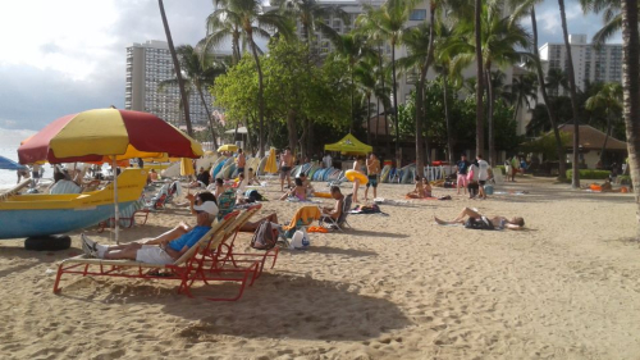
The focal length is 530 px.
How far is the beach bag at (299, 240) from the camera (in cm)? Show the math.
Edge pixels: (288, 242), (310, 242)
Real size: about 30.1 cm
Size in pixels = 310 - 288 = 22 px
Depth = focal length * real size / size in pixels = 530 * 30.1 / 22 = 725.1 cm
